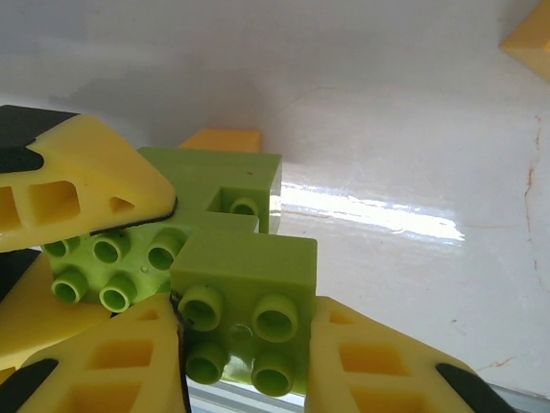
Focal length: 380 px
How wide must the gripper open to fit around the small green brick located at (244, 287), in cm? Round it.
3
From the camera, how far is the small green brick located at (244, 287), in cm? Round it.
8
